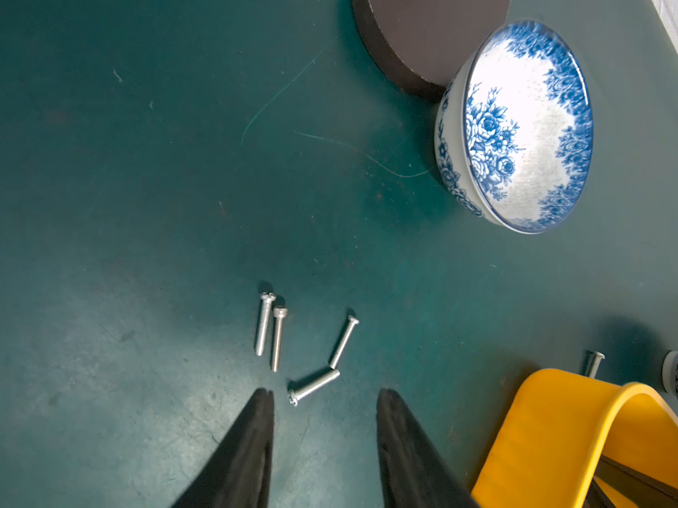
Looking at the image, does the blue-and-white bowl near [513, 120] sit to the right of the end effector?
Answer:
Yes
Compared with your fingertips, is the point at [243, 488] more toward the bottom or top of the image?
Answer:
The point at [243, 488] is closer to the bottom edge than the fingertips.
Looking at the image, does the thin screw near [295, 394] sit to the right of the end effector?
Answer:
No
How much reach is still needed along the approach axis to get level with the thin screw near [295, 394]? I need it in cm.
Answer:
I'd say 5.0 centimetres.
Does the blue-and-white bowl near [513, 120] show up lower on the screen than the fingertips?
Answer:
No.
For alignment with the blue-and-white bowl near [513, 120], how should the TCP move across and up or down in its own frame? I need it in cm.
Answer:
Move the gripper 13.8 centimetres right and 7.0 centimetres up.
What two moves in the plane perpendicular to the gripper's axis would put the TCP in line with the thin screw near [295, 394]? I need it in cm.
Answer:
The alignment correction needed for the thin screw near [295, 394] in gripper coordinates is 1.9 centimetres left and 5.9 centimetres down.
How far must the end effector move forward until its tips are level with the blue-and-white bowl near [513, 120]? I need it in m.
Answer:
0.166 metres.
